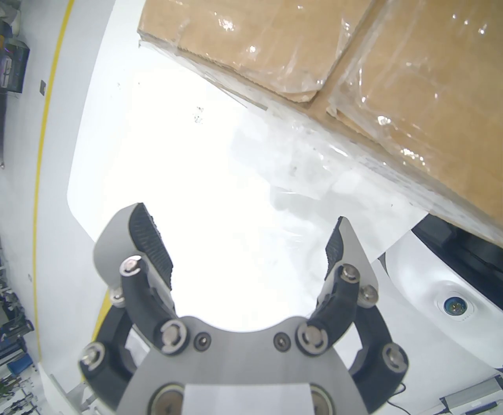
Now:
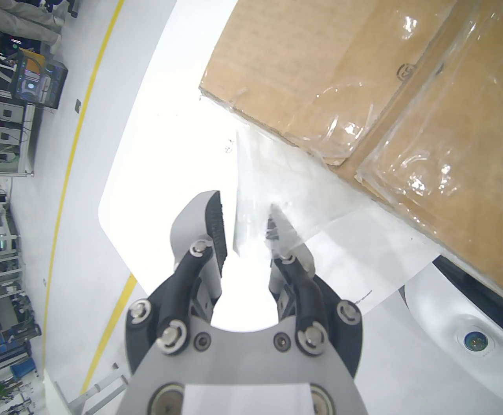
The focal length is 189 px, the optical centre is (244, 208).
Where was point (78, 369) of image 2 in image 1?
[75, 359]
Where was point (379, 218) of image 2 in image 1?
[358, 185]
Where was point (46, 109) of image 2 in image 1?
[9, 94]
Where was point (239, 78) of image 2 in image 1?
[181, 7]
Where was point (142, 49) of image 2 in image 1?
[107, 19]
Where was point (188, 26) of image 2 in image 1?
out of view
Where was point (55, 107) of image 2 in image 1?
[19, 90]
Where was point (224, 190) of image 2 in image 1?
[196, 165]
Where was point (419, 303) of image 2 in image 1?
[400, 271]
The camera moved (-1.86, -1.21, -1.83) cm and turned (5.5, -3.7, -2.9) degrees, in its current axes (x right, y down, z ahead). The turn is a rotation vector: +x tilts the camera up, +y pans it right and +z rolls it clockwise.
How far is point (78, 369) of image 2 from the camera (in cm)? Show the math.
In image 1: (75, 359)
Lens distortion: too large to triangulate
Depth by eye ≈ 236.8 cm
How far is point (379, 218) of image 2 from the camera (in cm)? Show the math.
In image 1: (358, 185)
Lens distortion: small
Without the rotation = (358, 185) rotated by (-5.5, 3.7, 2.9) degrees = (375, 209)
Shift in y = 209 − 218 = -9 px, too small to triangulate
Depth by eye ≈ 22.9 cm
